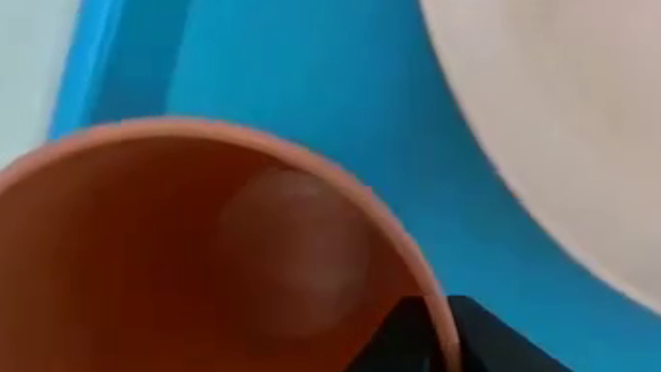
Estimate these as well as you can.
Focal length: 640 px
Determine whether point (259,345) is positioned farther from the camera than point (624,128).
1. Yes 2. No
2. No
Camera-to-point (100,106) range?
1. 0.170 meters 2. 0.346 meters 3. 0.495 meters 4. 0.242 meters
1. 0.170 meters
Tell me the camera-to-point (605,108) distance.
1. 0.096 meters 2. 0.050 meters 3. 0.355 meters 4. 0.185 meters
4. 0.185 meters
